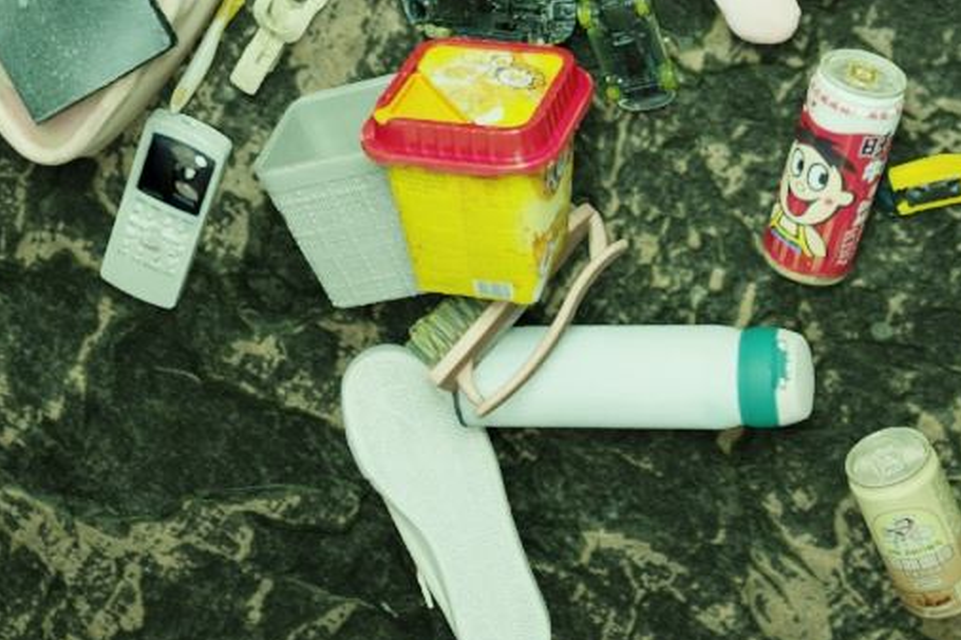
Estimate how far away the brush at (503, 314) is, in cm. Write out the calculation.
Edge pixels: (602, 217), (446, 390)
Actual span parallel to the image plane: about 14.4 cm
Span in pixels = sqrt((602 - 446)^2 + (390 - 217)^2) = 233 px
Focal length: about 1740 px
Distance from the camera = focal length * actual span / span in pixels = 1740 * 14.4 / 233 = 107.5 cm
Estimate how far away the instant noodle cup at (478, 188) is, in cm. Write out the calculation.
Edge pixels: (476, 39), (476, 296)
Actual span parallel to the image plane: about 14.8 cm
Span in pixels = 296 - 39 = 257 px
Distance from the camera = focal length * actual span / span in pixels = 1740 * 14.8 / 257 = 100.2 cm
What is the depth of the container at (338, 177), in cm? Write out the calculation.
Edge pixels: (319, 90), (347, 307)
Actual span parallel to the image plane: about 13.5 cm
Span in pixels = sqrt((347 - 319)^2 + (307 - 90)^2) = 219 px
Distance from the camera = focal length * actual span / span in pixels = 1740 * 13.5 / 219 = 107.3 cm
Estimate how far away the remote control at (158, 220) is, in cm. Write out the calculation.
Edge pixels: (194, 117), (137, 297)
Actual span parallel to the image plane: about 12.6 cm
Span in pixels = sqrt((194 - 137)^2 + (297 - 117)^2) = 189 px
Distance from the camera = focal length * actual span / span in pixels = 1740 * 12.6 / 189 = 116.0 cm
